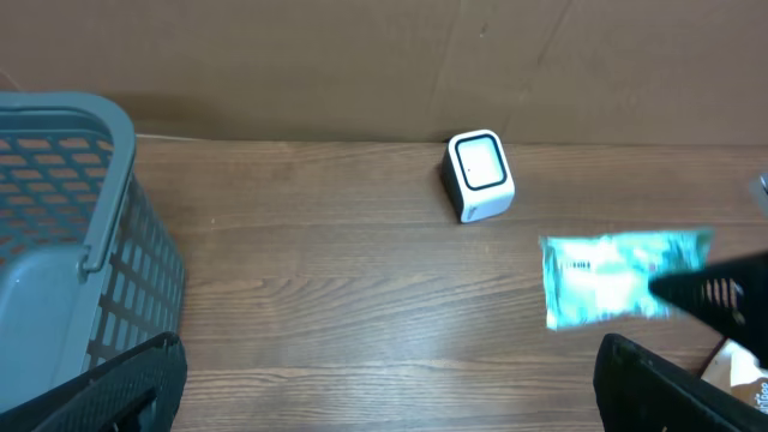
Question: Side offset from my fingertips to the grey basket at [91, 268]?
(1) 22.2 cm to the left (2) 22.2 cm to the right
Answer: (1)

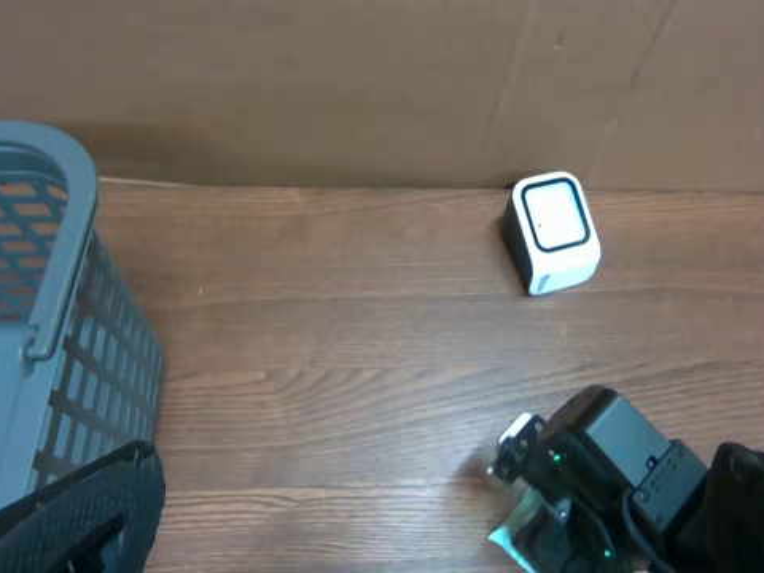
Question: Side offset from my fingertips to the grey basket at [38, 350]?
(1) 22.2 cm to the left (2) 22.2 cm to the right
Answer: (1)

